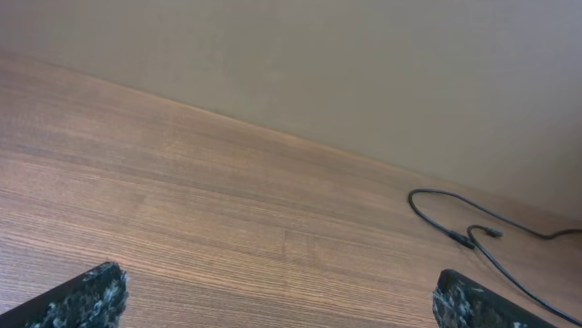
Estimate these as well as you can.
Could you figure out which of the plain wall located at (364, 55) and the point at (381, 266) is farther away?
the plain wall located at (364, 55)
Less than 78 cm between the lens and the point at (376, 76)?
yes
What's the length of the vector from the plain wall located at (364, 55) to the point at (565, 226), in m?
0.594 m
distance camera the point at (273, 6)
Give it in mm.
530 mm
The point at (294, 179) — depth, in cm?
50.0 cm
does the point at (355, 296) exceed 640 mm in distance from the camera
no
